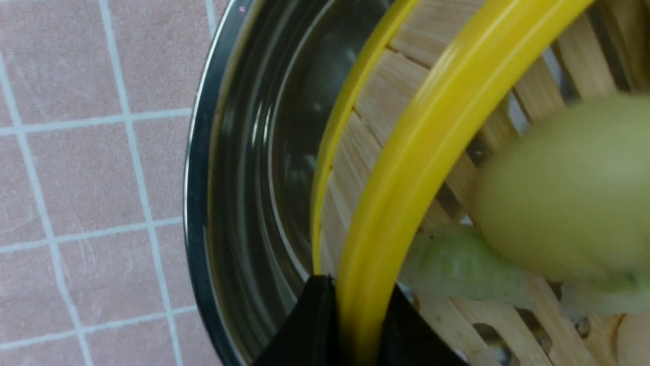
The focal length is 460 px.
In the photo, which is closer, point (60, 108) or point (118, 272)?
point (60, 108)

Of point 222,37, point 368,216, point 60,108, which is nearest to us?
point 368,216

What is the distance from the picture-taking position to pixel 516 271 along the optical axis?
134 millimetres

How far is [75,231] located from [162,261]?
0.039m

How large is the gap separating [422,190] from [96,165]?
0.165 m

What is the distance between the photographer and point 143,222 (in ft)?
0.679

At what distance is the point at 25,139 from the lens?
18.0 cm

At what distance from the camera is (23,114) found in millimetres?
177

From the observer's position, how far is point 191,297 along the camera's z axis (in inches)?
8.89

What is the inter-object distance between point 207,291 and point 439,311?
7.1cm

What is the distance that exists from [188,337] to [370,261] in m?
0.185

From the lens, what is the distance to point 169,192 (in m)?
0.206

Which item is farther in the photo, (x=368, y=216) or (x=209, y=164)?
(x=209, y=164)

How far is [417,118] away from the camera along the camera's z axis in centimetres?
6.8

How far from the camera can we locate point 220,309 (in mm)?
149

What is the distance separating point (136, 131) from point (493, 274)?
5.86 inches

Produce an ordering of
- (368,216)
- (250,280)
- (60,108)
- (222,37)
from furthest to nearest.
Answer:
(60,108)
(250,280)
(222,37)
(368,216)

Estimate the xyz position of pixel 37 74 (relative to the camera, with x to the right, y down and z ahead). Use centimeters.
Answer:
(-11.2, -4.4, 17.5)

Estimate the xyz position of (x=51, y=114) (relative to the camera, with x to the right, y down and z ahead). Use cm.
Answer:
(-11.0, -3.0, 18.0)

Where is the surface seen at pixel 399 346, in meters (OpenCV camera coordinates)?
(0.011, 0.027, 0.081)

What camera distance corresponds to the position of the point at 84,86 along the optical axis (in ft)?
0.593

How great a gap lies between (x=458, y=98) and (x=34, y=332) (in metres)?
0.221

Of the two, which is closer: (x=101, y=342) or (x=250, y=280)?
(x=250, y=280)
